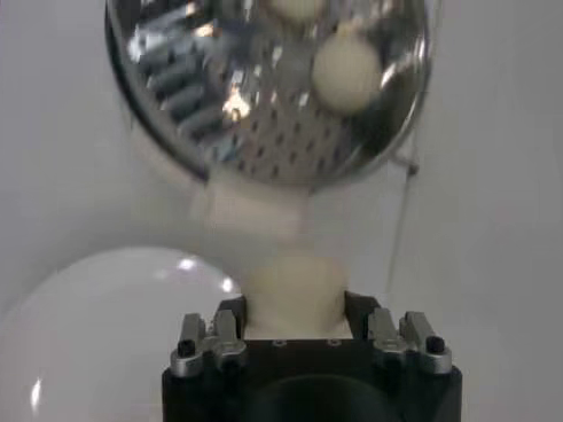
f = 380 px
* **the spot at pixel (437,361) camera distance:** 14.7 centimetres
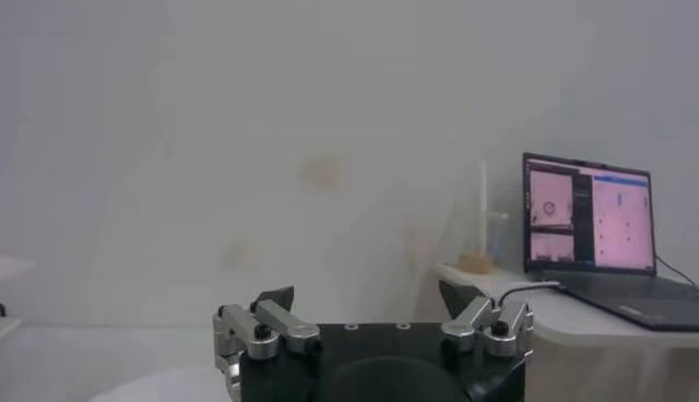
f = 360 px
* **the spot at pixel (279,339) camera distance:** 15.5 centimetres
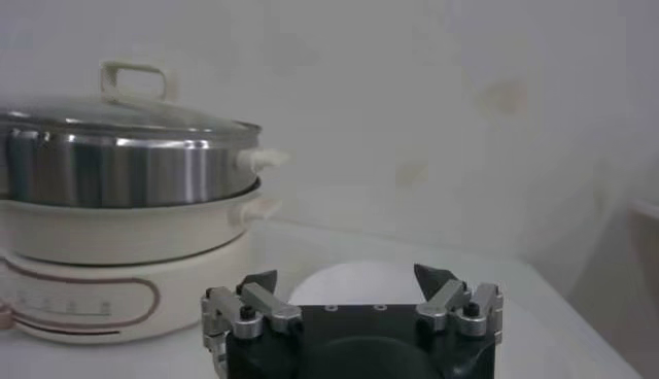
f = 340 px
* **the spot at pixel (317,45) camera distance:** 68.8 centimetres
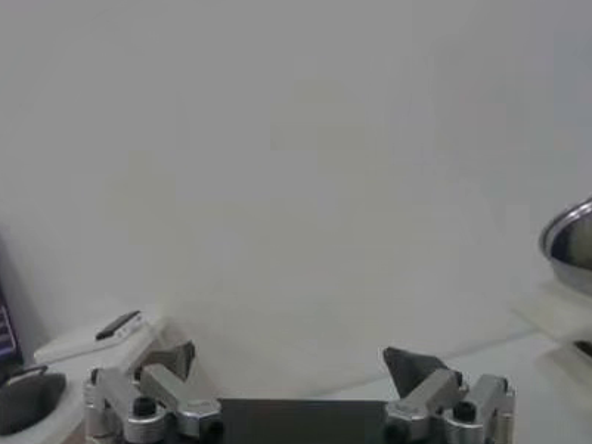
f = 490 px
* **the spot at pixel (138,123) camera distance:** 72.8 centimetres
